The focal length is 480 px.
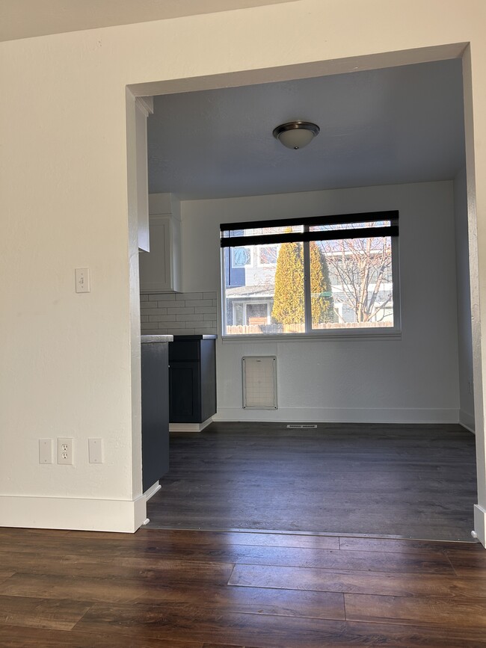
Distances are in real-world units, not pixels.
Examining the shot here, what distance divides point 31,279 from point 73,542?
122 cm

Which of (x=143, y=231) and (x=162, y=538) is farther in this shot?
(x=143, y=231)

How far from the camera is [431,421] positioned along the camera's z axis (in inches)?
186

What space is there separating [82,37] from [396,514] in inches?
107

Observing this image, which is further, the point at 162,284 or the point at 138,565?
the point at 162,284

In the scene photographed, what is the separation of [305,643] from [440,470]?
207 centimetres

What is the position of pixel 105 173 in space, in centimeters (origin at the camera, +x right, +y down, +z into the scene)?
(-64, -70, 222)

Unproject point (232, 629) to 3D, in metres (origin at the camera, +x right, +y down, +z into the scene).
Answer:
(-0.03, 0.88, 1.38)

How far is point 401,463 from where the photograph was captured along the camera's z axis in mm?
3260

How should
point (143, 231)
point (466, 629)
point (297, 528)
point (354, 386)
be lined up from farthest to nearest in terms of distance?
point (354, 386)
point (143, 231)
point (297, 528)
point (466, 629)

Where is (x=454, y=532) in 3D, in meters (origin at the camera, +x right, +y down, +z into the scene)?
(0.92, 0.90, 2.06)

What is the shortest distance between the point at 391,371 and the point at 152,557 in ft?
11.6

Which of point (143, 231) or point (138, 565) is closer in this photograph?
point (138, 565)

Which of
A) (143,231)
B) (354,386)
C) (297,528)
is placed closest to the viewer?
(297,528)

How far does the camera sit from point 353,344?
491 centimetres

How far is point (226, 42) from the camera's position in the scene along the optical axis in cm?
210

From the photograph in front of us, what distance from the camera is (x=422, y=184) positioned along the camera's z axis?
482cm

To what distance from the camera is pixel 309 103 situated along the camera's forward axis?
304 cm

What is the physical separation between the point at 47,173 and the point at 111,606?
1.86 metres

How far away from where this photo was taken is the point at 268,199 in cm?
511

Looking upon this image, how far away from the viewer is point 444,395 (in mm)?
4746

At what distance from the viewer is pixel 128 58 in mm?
2193

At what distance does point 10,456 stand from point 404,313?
384cm
